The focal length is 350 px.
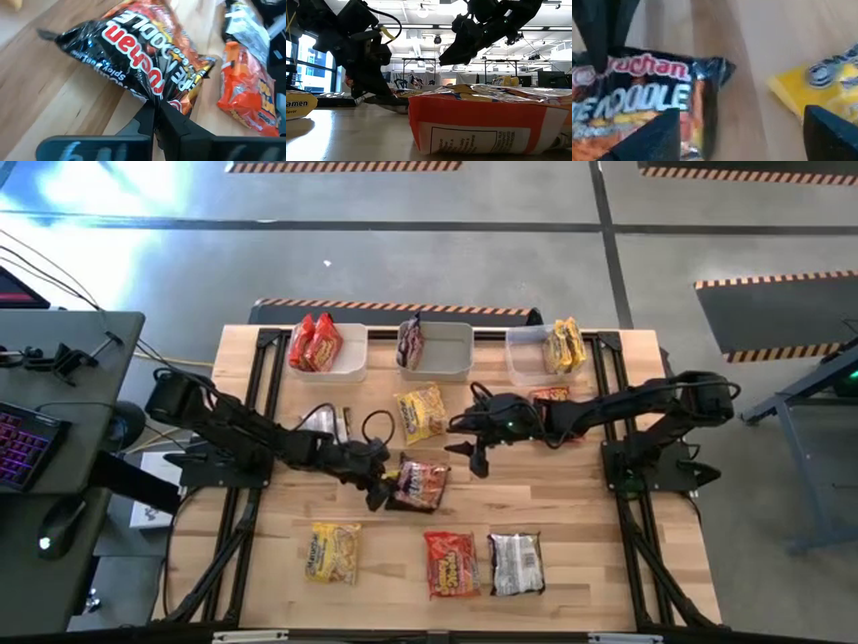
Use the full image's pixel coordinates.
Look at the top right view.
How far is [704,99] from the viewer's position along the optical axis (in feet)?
0.789

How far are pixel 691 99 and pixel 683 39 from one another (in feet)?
0.287

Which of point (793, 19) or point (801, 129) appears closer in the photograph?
point (801, 129)

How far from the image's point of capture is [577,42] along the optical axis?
0.317 meters

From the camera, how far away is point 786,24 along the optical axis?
302mm

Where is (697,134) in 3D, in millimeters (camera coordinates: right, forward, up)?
(-11, 230, -35)

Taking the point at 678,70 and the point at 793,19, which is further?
the point at 793,19

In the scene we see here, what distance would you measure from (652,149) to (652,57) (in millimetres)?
176

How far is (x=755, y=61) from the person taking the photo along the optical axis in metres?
0.282

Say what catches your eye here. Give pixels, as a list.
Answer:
- packet (625,124)

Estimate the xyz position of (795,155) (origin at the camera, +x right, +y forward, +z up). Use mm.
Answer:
(53, 234, -49)

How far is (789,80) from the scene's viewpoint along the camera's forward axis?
0.252 metres

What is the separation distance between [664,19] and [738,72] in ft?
0.312

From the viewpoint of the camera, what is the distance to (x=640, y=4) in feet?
1.113

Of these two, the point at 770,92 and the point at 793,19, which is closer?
the point at 770,92

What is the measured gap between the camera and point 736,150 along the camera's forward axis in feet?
0.789

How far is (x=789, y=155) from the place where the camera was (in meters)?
0.234

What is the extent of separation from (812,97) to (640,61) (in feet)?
0.392
